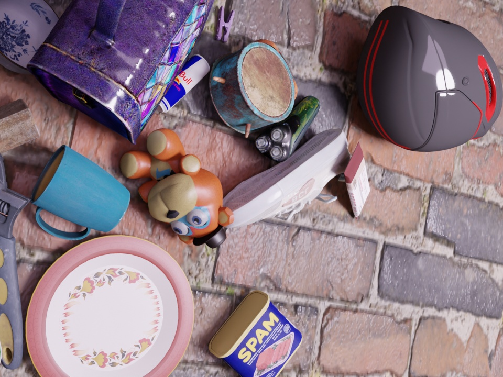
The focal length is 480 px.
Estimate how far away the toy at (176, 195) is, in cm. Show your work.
Edge pixels: (130, 151), (219, 245)
Real size parallel to the image plane ~ 17.5 cm
Apparent size = sqrt((219 - 130)**2 + (245 - 151)**2) = 129 px
Depth = focal length * real size / apparent size = 480 * 17.5 / 129 = 65.1 cm
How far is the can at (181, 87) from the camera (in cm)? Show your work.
Edge pixels: (205, 59), (159, 106)
Real size parallel to the image plane ~ 9.2 cm
Apparent size = sqrt((205 - 159)**2 + (106 - 59)**2) = 66 px
Depth = focal length * real size / apparent size = 480 * 9.2 / 66 = 66.9 cm
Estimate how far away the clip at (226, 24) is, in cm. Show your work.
Edge pixels: (223, 6), (216, 40)
Real size parallel to the image plane ~ 5.1 cm
Apparent size = sqrt((223 - 216)**2 + (40 - 6)**2) = 35 px
Depth = focal length * real size / apparent size = 480 * 5.1 / 35 = 69.9 cm
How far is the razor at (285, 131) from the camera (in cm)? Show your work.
Edge pixels: (259, 151), (319, 100)
Real size parallel to the image plane ~ 11.8 cm
Apparent size = sqrt((319 - 259)**2 + (151 - 100)**2) = 79 px
Depth = focal length * real size / apparent size = 480 * 11.8 / 79 = 71.7 cm
